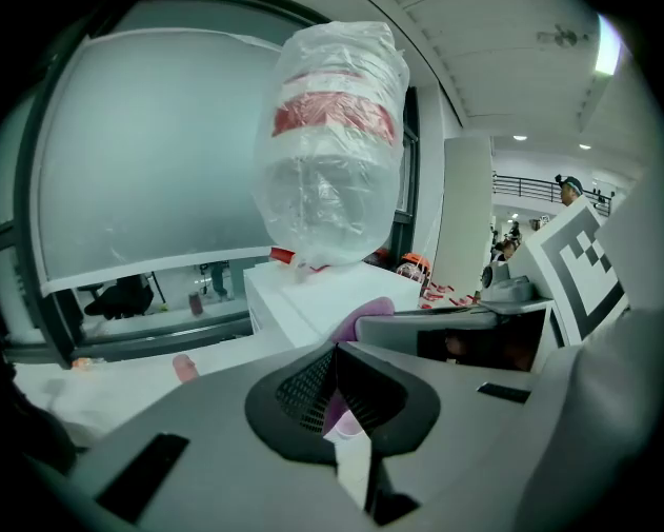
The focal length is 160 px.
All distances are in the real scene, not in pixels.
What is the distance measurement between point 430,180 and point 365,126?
1485mm

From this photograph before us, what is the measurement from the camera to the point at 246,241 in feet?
2.274

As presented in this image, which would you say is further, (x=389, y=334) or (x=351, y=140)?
(x=351, y=140)

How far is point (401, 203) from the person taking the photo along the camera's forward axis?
4.505 feet

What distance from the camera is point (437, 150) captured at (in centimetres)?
110.3

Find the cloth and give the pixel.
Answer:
(342, 408)

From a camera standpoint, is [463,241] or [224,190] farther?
[463,241]

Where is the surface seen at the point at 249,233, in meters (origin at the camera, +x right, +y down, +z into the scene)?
(-0.388, -0.155, 0.694)

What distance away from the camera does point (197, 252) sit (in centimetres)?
56.4

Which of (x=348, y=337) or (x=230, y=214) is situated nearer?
(x=348, y=337)

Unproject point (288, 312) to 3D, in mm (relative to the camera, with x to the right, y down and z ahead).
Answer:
(-52, 56, 185)

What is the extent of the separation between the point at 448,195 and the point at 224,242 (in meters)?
1.649

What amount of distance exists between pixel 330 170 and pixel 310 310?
0.557 feet

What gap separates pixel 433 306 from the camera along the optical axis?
3.002 ft

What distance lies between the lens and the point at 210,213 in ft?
1.852

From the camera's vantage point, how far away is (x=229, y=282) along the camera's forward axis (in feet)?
2.692

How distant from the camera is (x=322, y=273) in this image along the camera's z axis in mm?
260

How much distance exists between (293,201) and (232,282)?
0.806 metres
